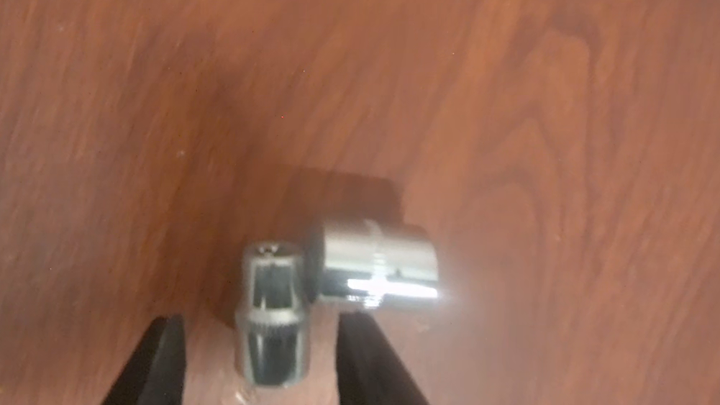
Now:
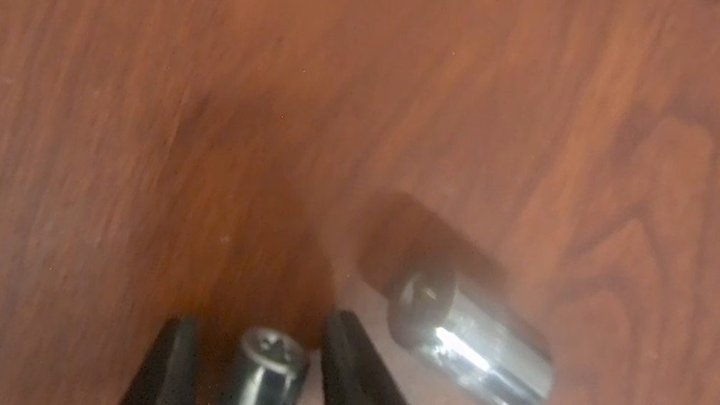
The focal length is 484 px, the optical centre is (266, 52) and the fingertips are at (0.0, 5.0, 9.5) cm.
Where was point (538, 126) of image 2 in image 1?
[443, 42]
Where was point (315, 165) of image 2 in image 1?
[255, 84]
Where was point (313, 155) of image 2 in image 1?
[253, 76]
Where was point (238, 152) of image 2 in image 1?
[188, 75]
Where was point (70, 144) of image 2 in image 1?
[40, 74]
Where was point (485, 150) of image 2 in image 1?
[400, 65]
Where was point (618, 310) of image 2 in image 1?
[524, 199]
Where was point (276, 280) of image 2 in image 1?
[228, 188]
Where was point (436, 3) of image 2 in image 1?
out of view
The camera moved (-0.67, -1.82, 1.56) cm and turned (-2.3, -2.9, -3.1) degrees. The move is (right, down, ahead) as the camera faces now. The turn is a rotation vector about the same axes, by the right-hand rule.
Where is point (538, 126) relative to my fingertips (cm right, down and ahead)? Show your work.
Same point in image 1: (443, 42)
Lens distortion: small
With the camera's turn undone = (443, 42) rotated by (2.3, 2.9, 3.1) degrees = (472, 33)
Parallax in y = 33 − 126 = -93 px
Pixels from centre = 33 − 52 = -19 px
Depth = (focal length × move down − pixels from centre × move ahead) / parallax = (484 × (-1.82) − (-19) × 1.56) / (-93) = (-880.88 − (-29.64)) / (-93) = -851.24 / (-93) = 9.2 cm
Right of the camera = (x − centre x) × depth / focal length = (538 − 266) × 9.2 / 484 = 5.2 cm
Down from the camera = (y − centre y) × depth / focal length = (126 − 52) × 9.2 / 484 = 1.4 cm
From the fingertips = (right, down, depth) − fingertips = (5.2, 1.4, 9.2) − (0.0, 5.0, 9.5) = (5.2, -3.6, -0.3) cm
Between the fingers? no
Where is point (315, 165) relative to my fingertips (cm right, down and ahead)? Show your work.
Same point in image 1: (255, 84)
Lens distortion: small
With the camera's turn undone = (255, 84) rotated by (2.3, 2.9, 3.1) degrees = (278, 65)
Parallax in y = 65 − 165 = -100 px
Pixels from centre = 65 − 52 = 13 px
Depth = (focal length × move down − pixels from centre × move ahead) / parallax = (484 × (-1.82) − 13 × 1.56) / (-100) = (-880.88 − 20.28) / (-100) = -901.16 / (-100) = 9.0 cm
Right of the camera = (x − centre x) × depth / focal length = (315 − 266) × 9.0 / 484 = 0.9 cm
Down from the camera = (y − centre y) × depth / focal length = (165 − 52) × 9.0 / 484 = 2.1 cm
From the fingertips = (right, down, depth) − fingertips = (0.9, 2.1, 9.0) − (0.0, 5.0, 9.5) = (0.9, -2.9, -0.5) cm
Between the fingers? no
